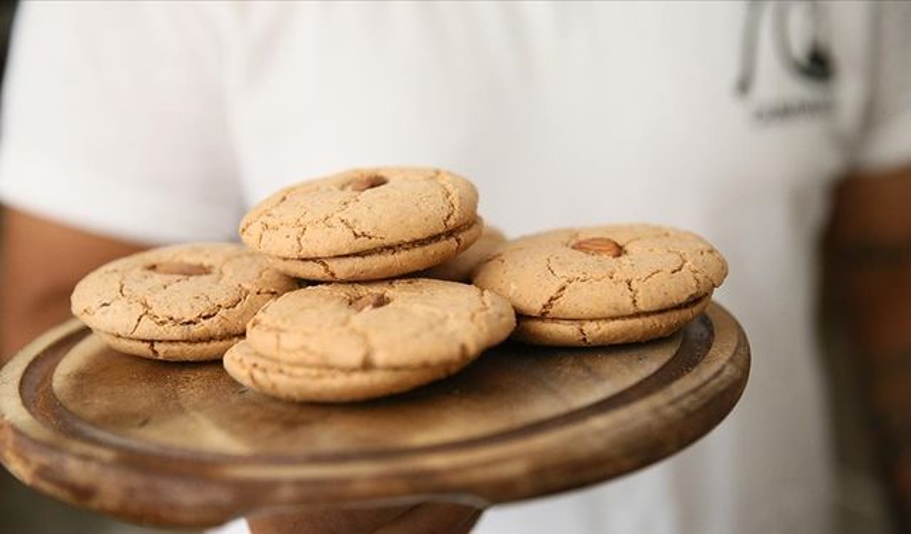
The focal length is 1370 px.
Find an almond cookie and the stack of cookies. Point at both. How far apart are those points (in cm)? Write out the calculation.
Almond cookie: at (366, 338), depth ≈ 38.0 cm
Stack of cookies: at (392, 288), depth ≈ 41.3 cm
Offset in the image plane ≈ 1.4 cm
Depth offset = 41.3 - 38.0 = 3.3 cm
Total distance = √(offset in the image plane² + depth offset²) = √(1.4² + 3.3²) = 3.6 cm
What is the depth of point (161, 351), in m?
0.417
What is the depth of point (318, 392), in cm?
37.9
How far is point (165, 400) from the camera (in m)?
0.396
